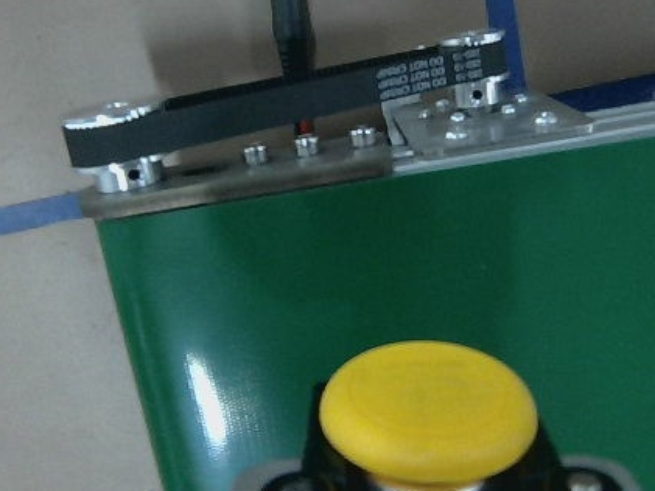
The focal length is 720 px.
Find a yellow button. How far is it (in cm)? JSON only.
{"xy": [420, 412], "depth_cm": 13.0}
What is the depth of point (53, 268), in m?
0.232
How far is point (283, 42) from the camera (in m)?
0.210
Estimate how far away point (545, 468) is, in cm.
12.7
